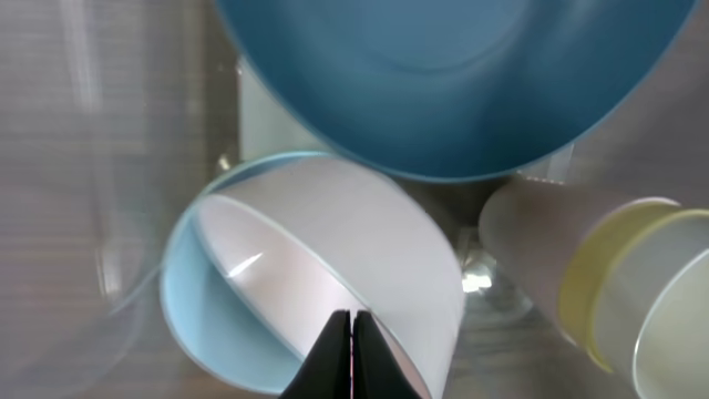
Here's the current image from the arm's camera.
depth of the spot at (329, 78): 17.1 cm
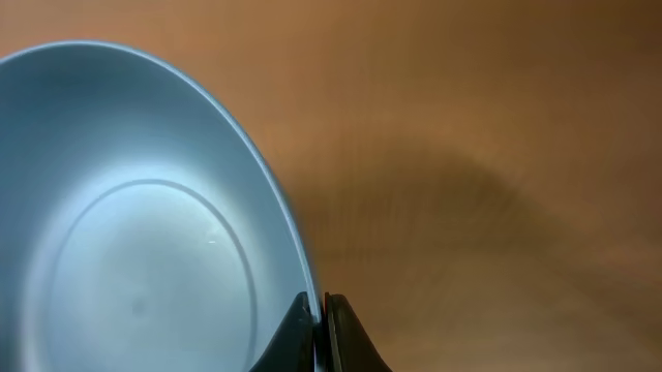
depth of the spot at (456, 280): 22.1 cm
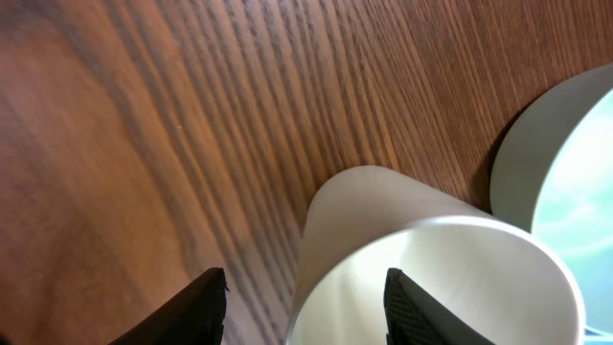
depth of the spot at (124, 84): 13.6 cm
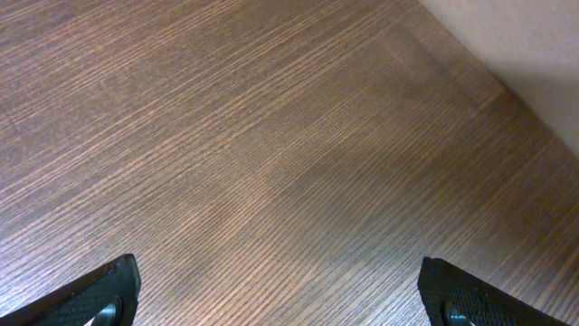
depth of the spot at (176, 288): 17.8 cm
